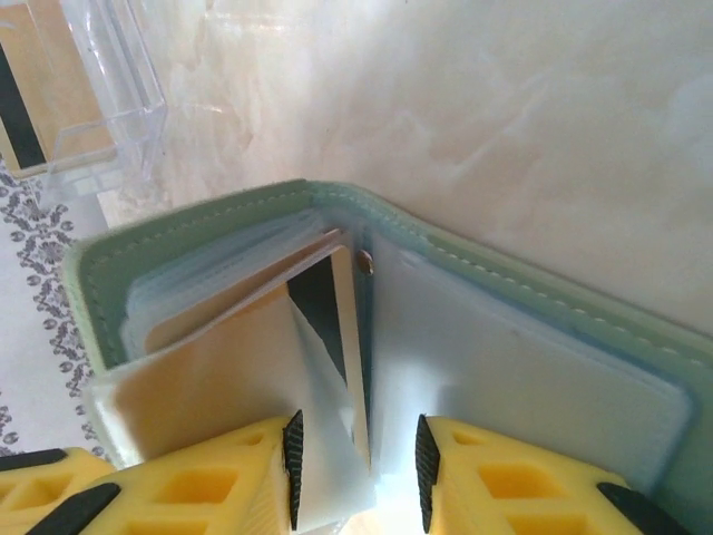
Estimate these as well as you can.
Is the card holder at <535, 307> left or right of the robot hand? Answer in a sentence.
Aligning the TCP with the card holder at <535, 307> requires a shift to the right.
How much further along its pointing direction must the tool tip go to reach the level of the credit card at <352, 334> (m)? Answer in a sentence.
Counting only the direction the gripper points, the credit card at <352, 334> is ahead of the jaw tips by 0.017 m.
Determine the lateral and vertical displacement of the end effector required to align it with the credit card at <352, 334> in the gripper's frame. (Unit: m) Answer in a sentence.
Along its own axes, the gripper should go toward the credit card at <352, 334> by 0.002 m left and 0.015 m up.
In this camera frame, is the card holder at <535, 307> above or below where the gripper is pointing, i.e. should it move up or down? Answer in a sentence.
Per the wrist feed, pointing the jaws at the card holder at <535, 307> needs a move up.
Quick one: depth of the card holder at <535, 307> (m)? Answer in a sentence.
The photo places the card holder at <535, 307> at a depth of 0.074 m.
